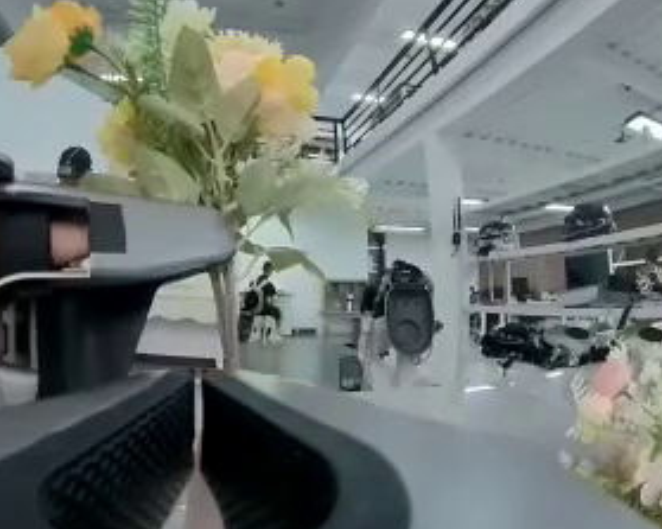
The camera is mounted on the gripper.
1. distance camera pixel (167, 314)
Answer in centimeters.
299.6
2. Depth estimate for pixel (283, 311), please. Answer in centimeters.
522.4
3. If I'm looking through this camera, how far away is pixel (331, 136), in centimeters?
520.1
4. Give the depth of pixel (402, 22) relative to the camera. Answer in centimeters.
484.3
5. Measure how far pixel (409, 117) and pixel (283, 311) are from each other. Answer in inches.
122.9
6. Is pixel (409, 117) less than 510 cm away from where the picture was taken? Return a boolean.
true
